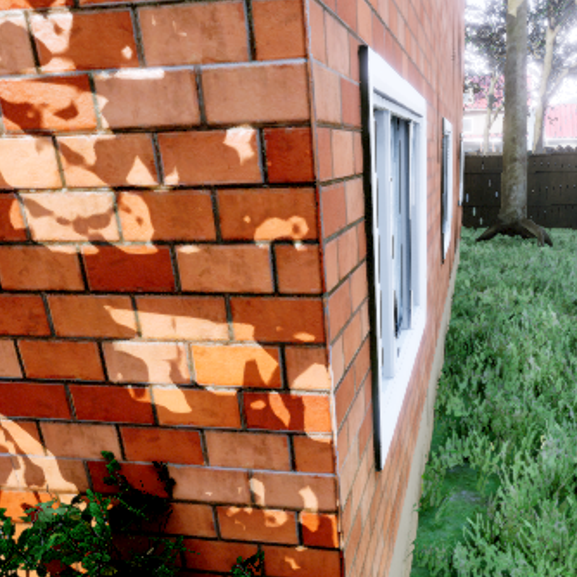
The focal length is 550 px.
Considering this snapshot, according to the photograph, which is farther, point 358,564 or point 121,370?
point 358,564

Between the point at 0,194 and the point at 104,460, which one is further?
the point at 104,460

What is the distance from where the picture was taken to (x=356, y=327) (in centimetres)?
165

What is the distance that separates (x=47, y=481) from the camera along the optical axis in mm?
1759

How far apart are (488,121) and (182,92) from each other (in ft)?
145

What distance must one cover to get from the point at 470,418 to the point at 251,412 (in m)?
3.89

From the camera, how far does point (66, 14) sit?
1.38 m

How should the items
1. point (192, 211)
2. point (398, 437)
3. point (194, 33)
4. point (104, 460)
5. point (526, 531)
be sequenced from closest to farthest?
point (194, 33) < point (192, 211) < point (104, 460) < point (398, 437) < point (526, 531)

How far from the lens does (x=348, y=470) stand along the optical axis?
1.54m

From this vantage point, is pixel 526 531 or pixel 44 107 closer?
pixel 44 107

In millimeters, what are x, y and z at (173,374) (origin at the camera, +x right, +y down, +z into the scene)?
(-293, 237, 1524)

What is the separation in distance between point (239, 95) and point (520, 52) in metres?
15.3

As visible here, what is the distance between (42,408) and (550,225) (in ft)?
60.5

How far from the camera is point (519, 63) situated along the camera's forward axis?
14.2 metres

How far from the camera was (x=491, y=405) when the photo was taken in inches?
199

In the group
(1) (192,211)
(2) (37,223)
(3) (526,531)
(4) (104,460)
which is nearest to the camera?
(1) (192,211)

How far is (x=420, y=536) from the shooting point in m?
3.64

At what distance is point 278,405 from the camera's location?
145 centimetres

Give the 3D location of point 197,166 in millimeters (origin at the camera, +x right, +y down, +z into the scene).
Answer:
(-192, -267, 1364)

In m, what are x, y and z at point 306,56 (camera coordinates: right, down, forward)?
(0.05, -0.47, 1.23)

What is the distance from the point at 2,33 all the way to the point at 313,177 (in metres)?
0.76

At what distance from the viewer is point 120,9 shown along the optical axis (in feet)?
4.38

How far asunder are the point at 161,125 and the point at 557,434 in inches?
165
